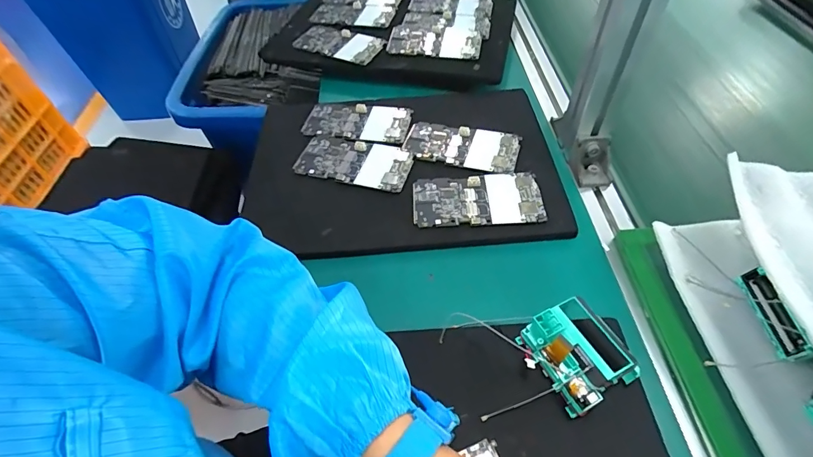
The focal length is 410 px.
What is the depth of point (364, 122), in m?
0.515
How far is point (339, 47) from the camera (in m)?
0.599
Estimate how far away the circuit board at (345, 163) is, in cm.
47.5
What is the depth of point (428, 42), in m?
0.588
